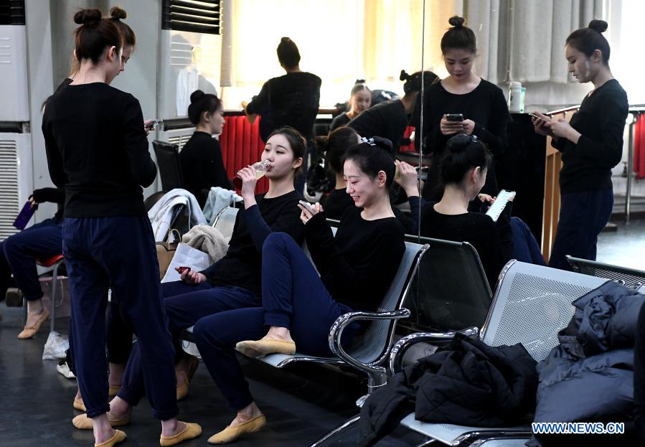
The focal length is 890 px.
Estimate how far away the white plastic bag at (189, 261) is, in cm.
420.3
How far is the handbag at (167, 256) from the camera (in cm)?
443.0
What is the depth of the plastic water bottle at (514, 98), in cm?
388.7
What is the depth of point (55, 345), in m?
4.72
